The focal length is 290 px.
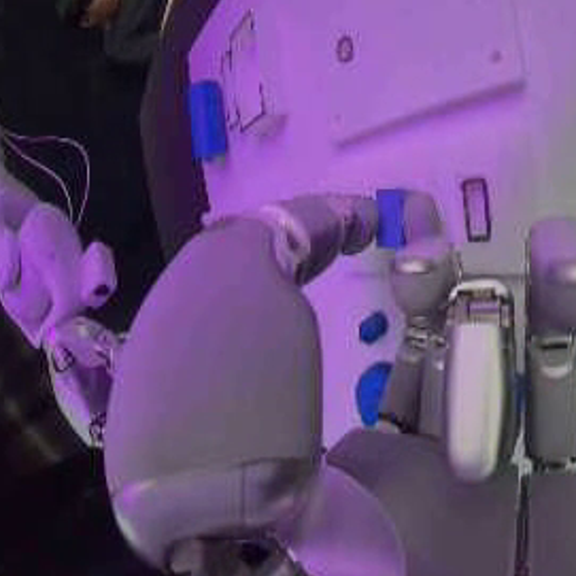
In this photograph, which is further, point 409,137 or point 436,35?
point 409,137

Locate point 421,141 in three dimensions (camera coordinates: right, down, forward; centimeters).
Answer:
(6.5, -5.9, 12.5)

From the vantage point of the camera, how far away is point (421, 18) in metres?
0.100

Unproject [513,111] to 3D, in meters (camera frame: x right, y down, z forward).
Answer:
(0.092, -0.061, 0.087)

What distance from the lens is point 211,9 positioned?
0.863 feet

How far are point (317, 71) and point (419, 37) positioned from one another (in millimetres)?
74

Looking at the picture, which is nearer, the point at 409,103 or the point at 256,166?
the point at 409,103

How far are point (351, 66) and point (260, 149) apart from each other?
0.115m

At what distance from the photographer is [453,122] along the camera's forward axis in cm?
11.0

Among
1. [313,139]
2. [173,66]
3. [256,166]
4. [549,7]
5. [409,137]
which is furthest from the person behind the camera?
[173,66]

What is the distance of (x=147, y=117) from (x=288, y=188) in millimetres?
491

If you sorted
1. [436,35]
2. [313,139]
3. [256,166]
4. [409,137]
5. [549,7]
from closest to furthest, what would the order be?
[549,7], [436,35], [409,137], [313,139], [256,166]

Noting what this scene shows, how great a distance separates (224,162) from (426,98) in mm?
230

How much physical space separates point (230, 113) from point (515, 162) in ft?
0.780

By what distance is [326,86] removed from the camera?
15.7cm

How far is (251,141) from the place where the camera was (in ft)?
0.809

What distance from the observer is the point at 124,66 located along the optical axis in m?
0.994

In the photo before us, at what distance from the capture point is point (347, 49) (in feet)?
0.454

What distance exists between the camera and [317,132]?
7.13 inches

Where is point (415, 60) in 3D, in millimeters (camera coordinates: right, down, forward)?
(56, -87, 110)

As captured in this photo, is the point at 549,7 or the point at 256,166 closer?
the point at 549,7

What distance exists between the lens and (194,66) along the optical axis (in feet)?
1.014
